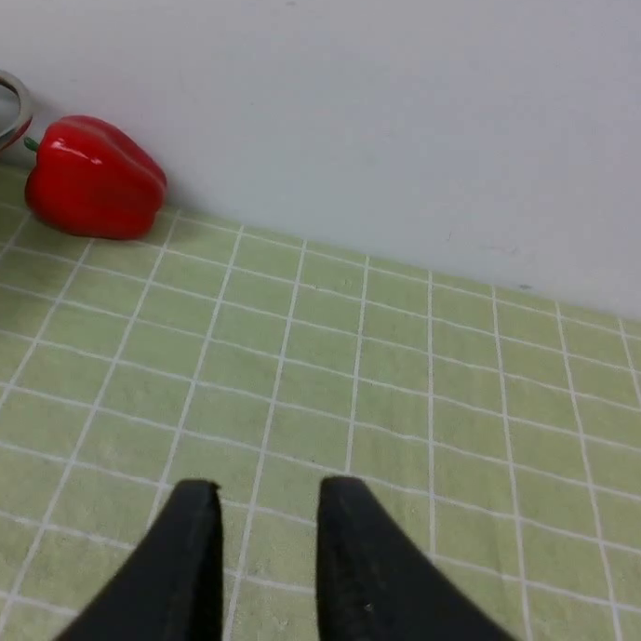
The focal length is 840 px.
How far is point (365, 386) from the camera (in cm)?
52.3
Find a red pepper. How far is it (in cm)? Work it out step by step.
Location: (96, 186)
Opposite edges: (28, 177), (165, 177)
Apparent span = 165 - 28 = 137 px
Physical span ~ 9.0 cm
Depth = focal length * physical span / apparent span = 840 * 9.0 / 137 = 55.2 cm
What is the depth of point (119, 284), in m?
0.551
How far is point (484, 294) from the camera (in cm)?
62.4
